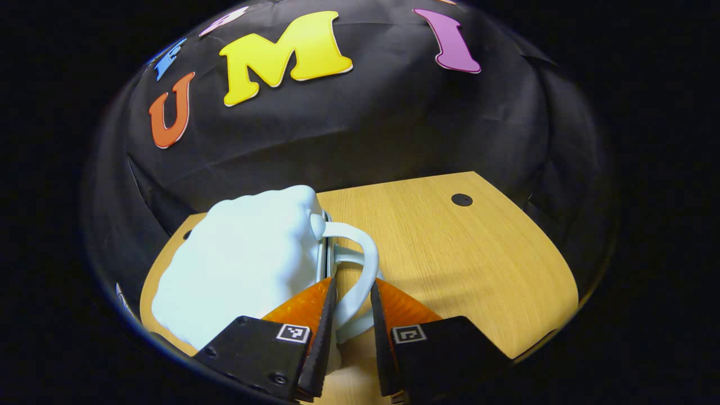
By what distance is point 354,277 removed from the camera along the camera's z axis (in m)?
0.265

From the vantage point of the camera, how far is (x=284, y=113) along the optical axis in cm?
34.9

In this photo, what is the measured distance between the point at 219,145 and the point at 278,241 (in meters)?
0.462

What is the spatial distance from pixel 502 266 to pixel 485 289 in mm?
63

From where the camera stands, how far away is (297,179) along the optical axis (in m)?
0.469

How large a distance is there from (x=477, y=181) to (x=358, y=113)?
392 mm

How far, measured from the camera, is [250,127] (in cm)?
35.9

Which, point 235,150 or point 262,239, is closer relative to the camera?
point 262,239

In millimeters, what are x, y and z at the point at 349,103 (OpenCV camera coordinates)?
(-12, -278, 347)

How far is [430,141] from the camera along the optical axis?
413 mm

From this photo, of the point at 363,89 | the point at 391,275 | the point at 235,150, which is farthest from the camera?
the point at 235,150

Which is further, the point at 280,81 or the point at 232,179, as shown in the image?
the point at 232,179

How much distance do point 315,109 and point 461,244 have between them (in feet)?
1.463

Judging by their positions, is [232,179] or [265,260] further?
[232,179]

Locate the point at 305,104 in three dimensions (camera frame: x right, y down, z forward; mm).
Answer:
(-113, -278, 341)

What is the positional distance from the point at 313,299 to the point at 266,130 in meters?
0.438

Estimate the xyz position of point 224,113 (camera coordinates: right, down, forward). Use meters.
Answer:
(-0.347, -0.294, 0.321)

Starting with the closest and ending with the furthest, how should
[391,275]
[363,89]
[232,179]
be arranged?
[391,275] → [363,89] → [232,179]

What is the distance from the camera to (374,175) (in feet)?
1.574

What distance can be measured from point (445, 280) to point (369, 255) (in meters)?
0.177

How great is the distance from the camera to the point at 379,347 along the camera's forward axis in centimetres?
6.1

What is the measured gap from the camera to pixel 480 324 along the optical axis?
160 millimetres

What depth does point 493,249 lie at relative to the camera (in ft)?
0.848
